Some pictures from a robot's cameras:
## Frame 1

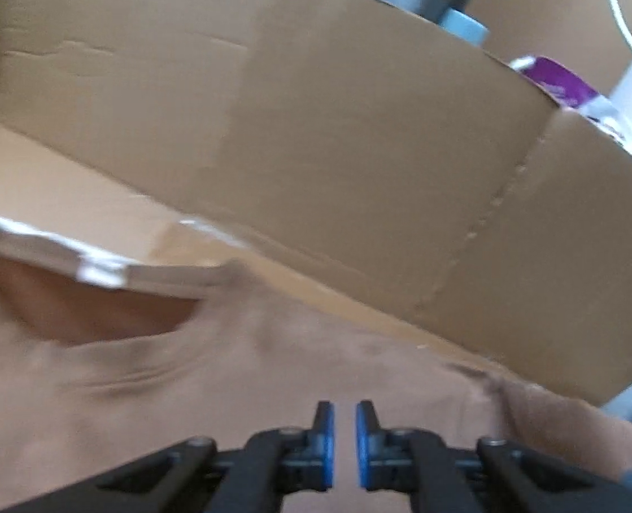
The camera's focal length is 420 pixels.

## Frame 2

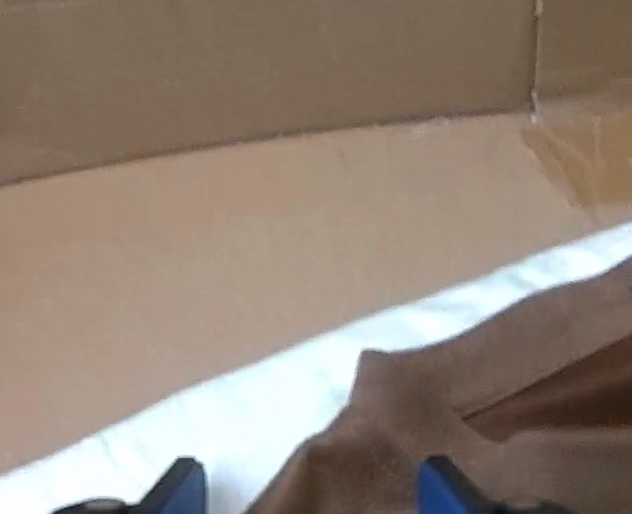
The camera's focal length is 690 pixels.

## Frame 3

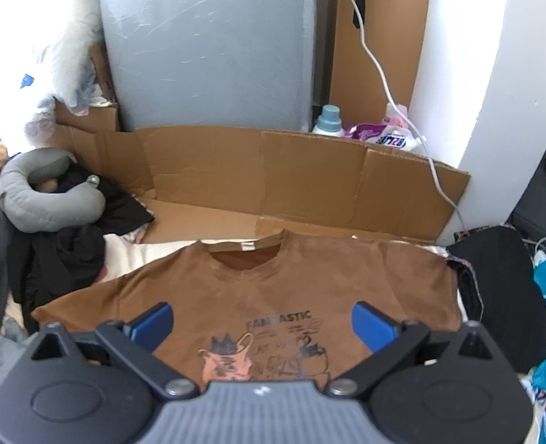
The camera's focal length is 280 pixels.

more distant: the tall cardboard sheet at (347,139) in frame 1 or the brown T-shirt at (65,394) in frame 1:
The tall cardboard sheet.
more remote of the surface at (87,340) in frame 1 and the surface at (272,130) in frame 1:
The surface at (272,130) in frame 1.
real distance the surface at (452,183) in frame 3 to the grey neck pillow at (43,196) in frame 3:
0.805 m.
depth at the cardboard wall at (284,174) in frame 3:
0.564 m.
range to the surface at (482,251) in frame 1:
0.277 m.
